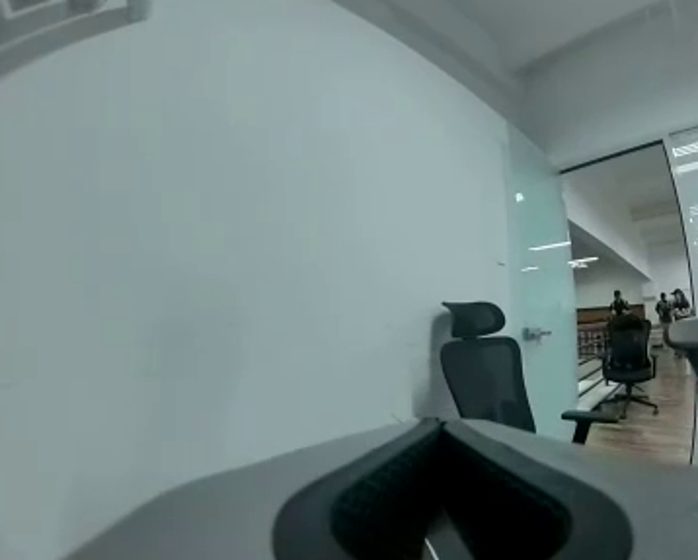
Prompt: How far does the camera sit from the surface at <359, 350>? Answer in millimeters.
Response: 1027 mm.

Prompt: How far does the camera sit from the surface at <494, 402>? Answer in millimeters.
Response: 985 mm.

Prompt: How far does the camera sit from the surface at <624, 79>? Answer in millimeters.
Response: 1388 mm.

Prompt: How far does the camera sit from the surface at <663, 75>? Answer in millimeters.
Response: 1104 mm.

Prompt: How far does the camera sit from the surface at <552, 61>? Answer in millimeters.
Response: 1951 mm.

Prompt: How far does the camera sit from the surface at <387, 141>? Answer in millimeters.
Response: 1191 mm.

